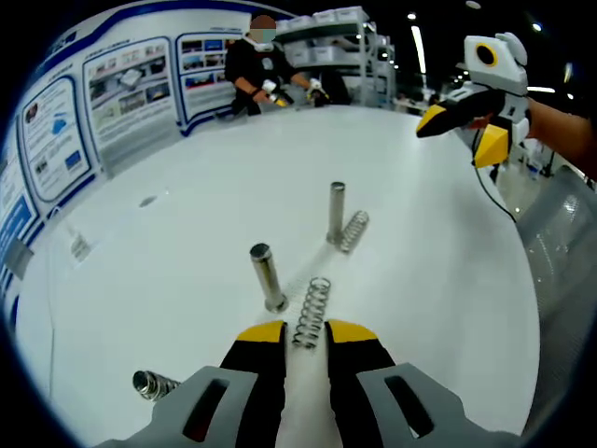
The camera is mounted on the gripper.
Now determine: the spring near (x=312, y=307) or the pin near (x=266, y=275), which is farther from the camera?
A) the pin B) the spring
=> B) the spring
